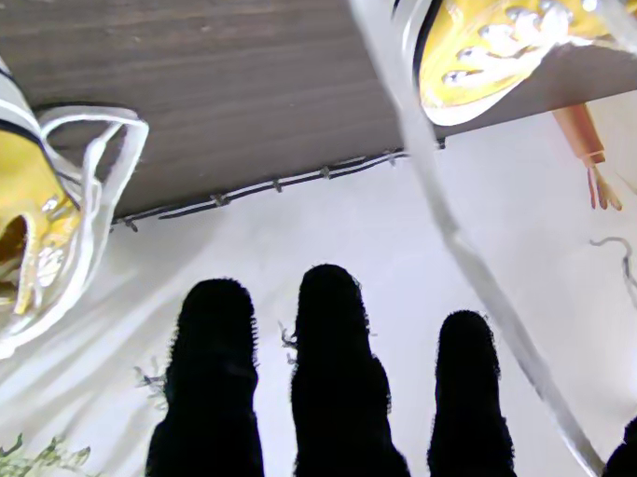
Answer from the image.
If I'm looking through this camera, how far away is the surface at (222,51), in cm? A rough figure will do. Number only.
21
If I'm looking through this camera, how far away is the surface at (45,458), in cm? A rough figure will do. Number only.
38
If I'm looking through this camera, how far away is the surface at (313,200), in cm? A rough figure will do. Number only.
49
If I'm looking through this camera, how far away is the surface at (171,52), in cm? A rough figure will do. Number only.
20
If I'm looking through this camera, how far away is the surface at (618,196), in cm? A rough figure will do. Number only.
52
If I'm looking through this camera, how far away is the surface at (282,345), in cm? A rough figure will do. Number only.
45
